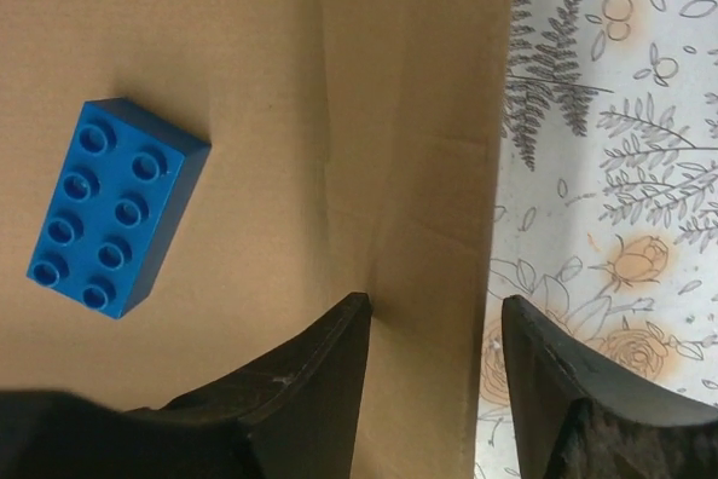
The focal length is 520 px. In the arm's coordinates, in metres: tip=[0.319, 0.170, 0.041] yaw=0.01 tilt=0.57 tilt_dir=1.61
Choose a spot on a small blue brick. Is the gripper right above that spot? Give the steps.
Small blue brick: pixel (135, 159)
Going straight down, the gripper lands at: (435, 307)
Offset right in the picture ≈ -0.088 m
Offset up in the picture ≈ 0.040 m
Picture right, in the arm's axes = (cos(yaw), sin(yaw)) = (cos(0.01), sin(0.01)) = (1.000, 0.010)
Picture up, in the arm's axes = (-sin(yaw), cos(yaw)) = (-0.010, 1.000)
Move = offset right × picture right + offset up × picture up = -0.088 × (1.000, 0.010) + 0.040 × (-0.010, 1.000) = (-0.088, 0.039) m
New position = tip + move = (0.319, 0.170) + (-0.088, 0.039) = (0.231, 0.209) m
Distance to move = √((-0.088)² + 0.039²) = 0.096 m
Lined up (within 0.02 m)? 0.096 ≥ 0.02, so no
